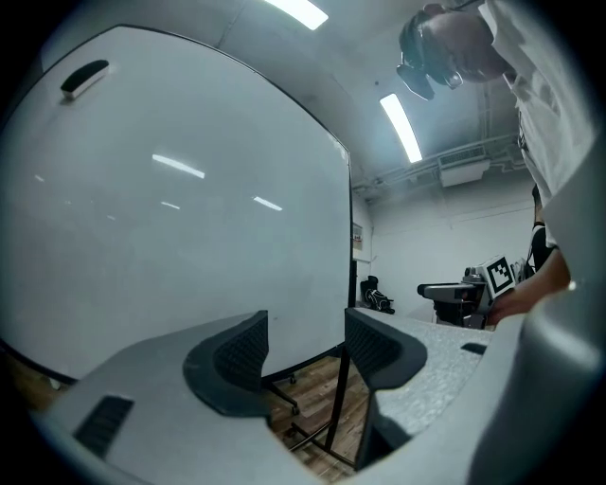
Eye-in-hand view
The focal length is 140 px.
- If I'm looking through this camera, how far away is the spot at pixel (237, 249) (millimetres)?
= 266
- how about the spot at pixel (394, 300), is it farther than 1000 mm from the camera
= yes
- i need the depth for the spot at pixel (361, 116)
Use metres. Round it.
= 1.72
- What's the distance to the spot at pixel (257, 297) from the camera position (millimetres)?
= 282
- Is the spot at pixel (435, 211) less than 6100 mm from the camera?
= yes
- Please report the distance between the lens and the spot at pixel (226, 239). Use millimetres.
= 254
